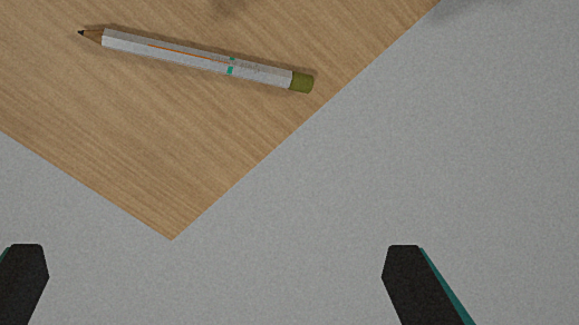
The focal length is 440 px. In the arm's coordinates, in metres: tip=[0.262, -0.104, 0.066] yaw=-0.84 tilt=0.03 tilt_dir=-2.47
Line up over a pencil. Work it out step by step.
Pencil: pixel (200, 59)
Going straight down, the gripper lands at: (218, 79)
Error right in the picture ≈ -0.010 m
Error up in the picture ≈ 0.016 m
Picture right, in the arm's axes = (cos(yaw), sin(yaw)) = (cos(-0.84), sin(-0.84)) = (0.667, -0.745)
Picture up, in the arm's axes = (-sin(yaw), cos(yaw)) = (0.745, 0.667)
Move = error right × picture right + error up × picture up = -0.010 × (0.667, -0.745) + 0.016 × (0.745, 0.667) = (0.005, 0.018) m
New position = tip + move = (0.262, -0.104) + (0.005, 0.018) = (0.267, -0.086) m
Length of the move = √(0.005² + 0.018²) = 0.019 m
Lined up before the move (within 0.02 m)? 0.019 < 0.02, so yes
